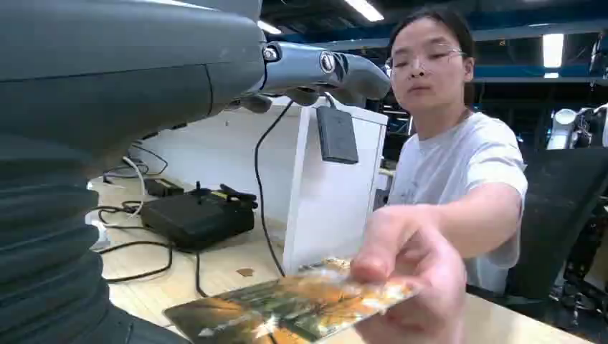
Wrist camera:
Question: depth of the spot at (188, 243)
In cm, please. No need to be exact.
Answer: 46 cm

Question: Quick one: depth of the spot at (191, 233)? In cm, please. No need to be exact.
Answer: 46 cm

